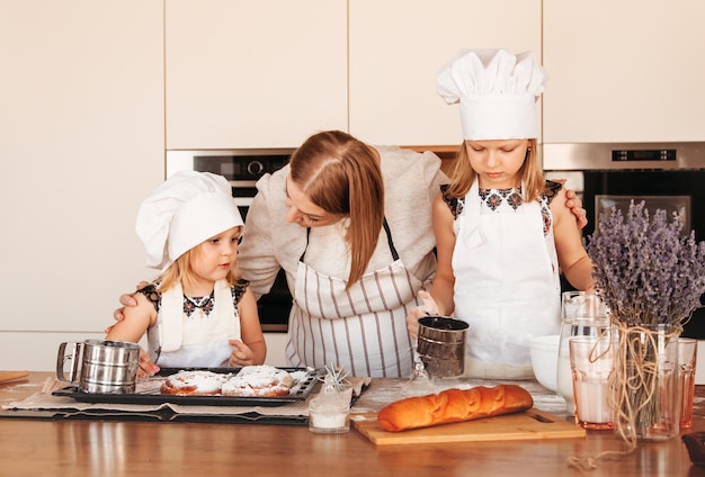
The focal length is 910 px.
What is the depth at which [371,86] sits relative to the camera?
106 inches

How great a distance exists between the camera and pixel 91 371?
1361 millimetres

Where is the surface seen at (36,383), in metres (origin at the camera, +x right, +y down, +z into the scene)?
(-0.55, 0.25, 1.59)

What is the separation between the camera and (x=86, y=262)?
9.17ft

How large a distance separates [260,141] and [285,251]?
80 centimetres

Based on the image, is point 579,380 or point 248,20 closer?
point 579,380

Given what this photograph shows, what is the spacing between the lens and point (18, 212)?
9.27 ft

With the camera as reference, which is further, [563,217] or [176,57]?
[176,57]

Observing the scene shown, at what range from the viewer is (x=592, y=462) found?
3.32ft

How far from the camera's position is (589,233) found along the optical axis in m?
2.63

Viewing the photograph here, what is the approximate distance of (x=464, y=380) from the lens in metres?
1.58

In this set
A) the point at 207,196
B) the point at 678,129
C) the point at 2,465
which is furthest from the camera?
the point at 678,129

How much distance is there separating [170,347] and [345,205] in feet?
1.50

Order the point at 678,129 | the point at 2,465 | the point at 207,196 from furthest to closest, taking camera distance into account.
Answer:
the point at 678,129
the point at 207,196
the point at 2,465

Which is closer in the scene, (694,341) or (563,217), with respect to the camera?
(694,341)

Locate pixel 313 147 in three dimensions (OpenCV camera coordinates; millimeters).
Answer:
(-76, -178, 1790)

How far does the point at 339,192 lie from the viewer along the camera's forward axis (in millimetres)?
1768

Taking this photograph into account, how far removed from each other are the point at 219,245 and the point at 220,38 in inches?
41.5

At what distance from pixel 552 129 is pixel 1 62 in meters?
1.69

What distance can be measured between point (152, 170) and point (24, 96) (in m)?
0.47

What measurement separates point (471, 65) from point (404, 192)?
338mm

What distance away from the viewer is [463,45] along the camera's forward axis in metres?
2.65

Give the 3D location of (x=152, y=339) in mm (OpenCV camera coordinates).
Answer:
(-414, 209, 1888)
